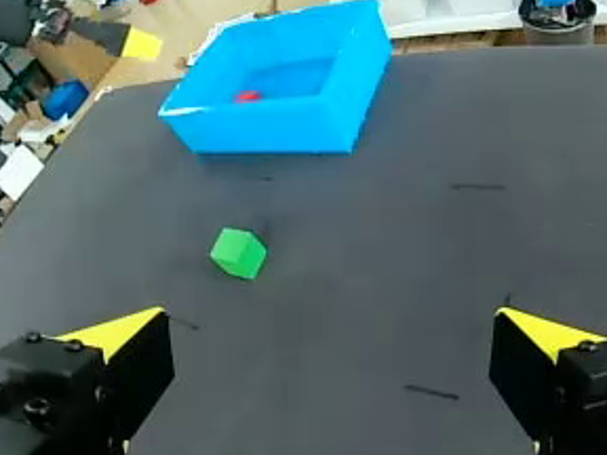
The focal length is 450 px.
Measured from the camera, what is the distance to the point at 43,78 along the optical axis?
10.933 feet

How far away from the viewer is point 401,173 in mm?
369

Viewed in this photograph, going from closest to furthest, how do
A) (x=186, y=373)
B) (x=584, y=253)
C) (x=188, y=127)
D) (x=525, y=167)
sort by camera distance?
1. (x=584, y=253)
2. (x=525, y=167)
3. (x=186, y=373)
4. (x=188, y=127)

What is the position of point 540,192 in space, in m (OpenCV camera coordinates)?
(0.174, -0.022, 0.296)

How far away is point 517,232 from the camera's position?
0.946 feet

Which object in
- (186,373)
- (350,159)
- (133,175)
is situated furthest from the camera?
(133,175)

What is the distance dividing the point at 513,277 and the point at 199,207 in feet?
1.04

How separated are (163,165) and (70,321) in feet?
0.75

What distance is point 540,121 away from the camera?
329 mm

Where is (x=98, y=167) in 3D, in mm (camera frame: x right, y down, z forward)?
(-319, -82, 634)

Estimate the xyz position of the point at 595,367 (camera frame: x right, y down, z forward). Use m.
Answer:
(0.056, 0.030, 0.072)

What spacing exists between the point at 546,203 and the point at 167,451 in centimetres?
34.6

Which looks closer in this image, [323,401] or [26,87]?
[323,401]

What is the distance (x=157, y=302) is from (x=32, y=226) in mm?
376

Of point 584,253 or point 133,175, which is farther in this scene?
point 133,175

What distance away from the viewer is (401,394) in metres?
0.27

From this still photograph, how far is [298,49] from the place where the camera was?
1.707ft

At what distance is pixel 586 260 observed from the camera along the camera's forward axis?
25.1 cm

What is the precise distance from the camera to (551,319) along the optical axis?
244 mm

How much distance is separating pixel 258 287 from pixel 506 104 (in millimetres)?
270

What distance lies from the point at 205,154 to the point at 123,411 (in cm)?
45.1

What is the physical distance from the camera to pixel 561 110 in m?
0.33

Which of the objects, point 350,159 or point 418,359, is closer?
point 418,359
